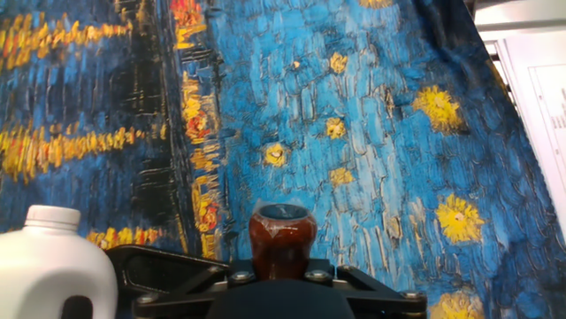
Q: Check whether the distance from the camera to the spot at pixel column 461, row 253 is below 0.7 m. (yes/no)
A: yes
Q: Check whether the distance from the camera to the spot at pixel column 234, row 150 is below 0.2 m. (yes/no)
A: no
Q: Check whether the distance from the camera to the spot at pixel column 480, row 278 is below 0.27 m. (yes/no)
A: no
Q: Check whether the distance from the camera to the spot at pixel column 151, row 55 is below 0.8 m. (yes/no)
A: yes
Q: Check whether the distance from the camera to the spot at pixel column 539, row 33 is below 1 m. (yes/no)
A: yes
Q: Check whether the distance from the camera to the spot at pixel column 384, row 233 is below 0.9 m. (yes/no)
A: yes
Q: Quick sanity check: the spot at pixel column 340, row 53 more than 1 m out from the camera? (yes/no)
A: no
